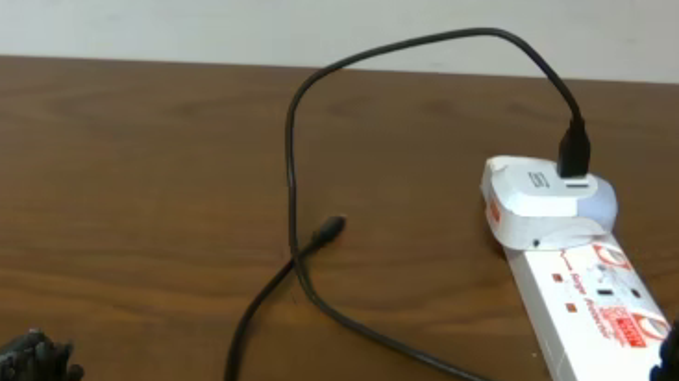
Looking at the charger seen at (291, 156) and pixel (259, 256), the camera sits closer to pixel (259, 256).
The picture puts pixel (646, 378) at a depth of eleven inches.
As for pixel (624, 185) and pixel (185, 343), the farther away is pixel (624, 185).
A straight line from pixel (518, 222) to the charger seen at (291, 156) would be seven inches long.
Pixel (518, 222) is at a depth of thirteen inches.
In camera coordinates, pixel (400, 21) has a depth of twenty-three inches.
